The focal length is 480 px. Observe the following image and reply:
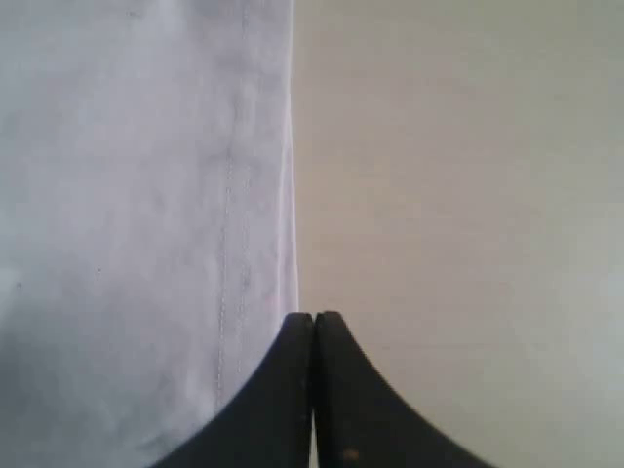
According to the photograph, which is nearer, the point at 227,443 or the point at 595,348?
the point at 227,443

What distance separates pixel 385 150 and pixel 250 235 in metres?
0.065

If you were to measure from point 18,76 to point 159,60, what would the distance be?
0.050m

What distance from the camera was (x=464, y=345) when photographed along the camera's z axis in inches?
7.36

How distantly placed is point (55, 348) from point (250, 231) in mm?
76

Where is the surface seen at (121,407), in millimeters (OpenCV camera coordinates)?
(-64, 65, 165)

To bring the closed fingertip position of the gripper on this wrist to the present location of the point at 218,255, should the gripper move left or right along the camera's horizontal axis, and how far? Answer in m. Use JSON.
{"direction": "left", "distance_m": 0.036}

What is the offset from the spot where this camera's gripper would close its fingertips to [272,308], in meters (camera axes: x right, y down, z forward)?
(-0.016, 0.001, 0.058)

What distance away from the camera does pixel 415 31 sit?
20.9cm

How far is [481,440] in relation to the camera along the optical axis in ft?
0.593

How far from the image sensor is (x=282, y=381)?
8.4cm

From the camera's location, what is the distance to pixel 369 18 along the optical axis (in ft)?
0.678

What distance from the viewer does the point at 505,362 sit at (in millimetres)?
188

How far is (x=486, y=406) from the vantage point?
0.183m

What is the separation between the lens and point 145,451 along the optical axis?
163 mm

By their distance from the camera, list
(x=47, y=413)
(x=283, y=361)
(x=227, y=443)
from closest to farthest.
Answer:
(x=227, y=443)
(x=283, y=361)
(x=47, y=413)

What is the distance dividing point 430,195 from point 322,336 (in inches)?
4.36

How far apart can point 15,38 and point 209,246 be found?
103 millimetres

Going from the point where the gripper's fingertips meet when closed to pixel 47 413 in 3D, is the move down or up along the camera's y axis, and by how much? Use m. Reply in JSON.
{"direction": "down", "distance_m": 0.031}

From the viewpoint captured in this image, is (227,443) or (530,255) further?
(530,255)

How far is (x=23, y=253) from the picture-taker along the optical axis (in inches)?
6.50

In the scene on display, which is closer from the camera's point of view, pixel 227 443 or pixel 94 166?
pixel 227 443

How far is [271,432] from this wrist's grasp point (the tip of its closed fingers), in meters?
0.052

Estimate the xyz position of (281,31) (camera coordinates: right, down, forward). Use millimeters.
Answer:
(-12, -76, 199)

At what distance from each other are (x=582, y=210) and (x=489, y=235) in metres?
0.043

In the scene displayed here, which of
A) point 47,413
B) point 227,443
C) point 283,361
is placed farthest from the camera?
point 47,413

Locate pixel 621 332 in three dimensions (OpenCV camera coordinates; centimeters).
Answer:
(12.5, 4.7, 19.5)
